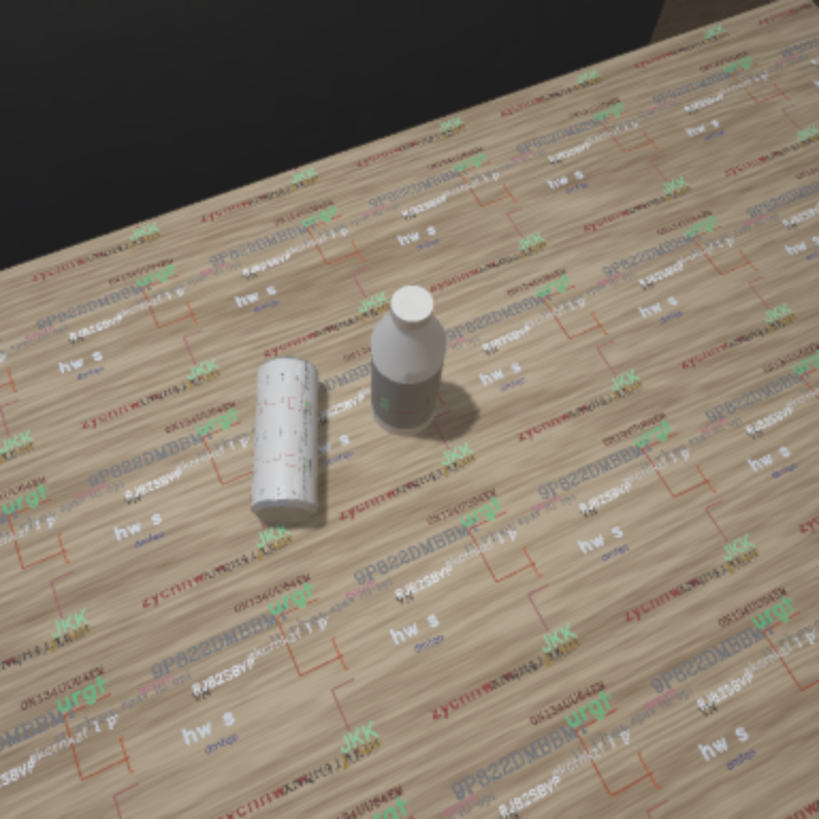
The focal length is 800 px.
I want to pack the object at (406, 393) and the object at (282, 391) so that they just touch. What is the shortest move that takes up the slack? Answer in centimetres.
About 4.6 cm
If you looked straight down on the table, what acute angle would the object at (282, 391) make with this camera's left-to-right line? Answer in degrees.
About 88°
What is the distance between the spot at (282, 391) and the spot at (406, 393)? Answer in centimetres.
About 10.7 cm
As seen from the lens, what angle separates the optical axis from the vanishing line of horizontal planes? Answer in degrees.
About 64°
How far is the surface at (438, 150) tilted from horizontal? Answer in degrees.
About 0°
